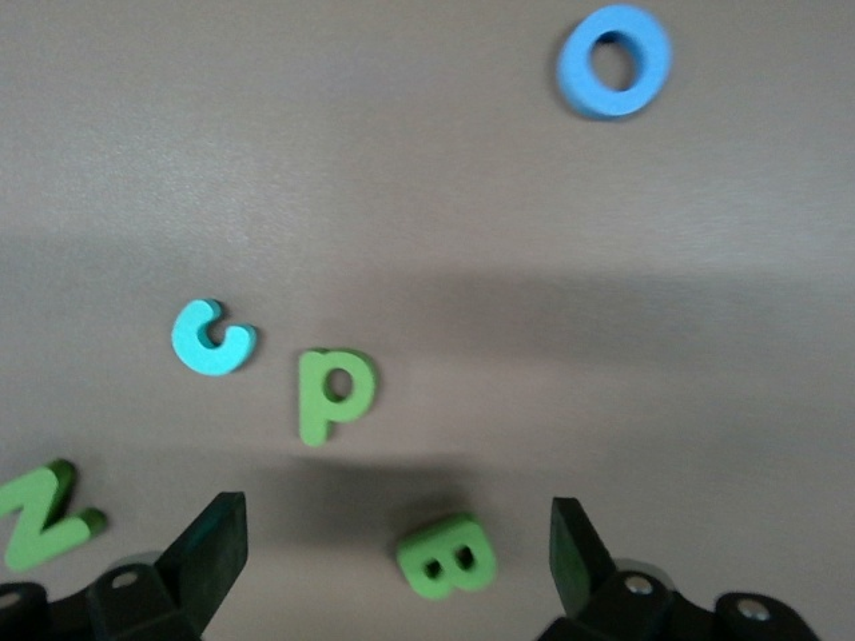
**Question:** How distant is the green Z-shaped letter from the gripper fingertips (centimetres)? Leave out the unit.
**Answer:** 12.4

